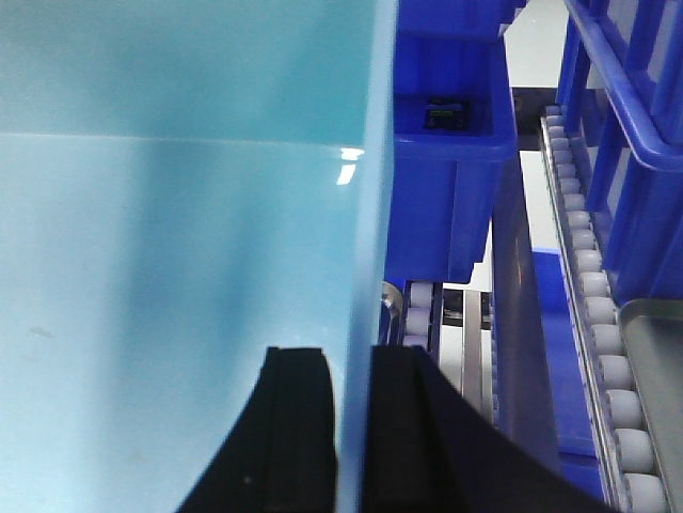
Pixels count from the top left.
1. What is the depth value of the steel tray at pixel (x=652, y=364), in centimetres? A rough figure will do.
About 45cm from the camera.
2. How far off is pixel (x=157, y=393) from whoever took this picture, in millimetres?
That's 219mm.
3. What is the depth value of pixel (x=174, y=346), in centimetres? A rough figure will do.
Close to 22cm.
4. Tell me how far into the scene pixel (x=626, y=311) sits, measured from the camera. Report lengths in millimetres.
501mm from the camera.
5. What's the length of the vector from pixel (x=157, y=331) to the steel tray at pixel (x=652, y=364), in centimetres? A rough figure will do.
Straight line: 41cm.
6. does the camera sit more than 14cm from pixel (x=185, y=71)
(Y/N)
Y
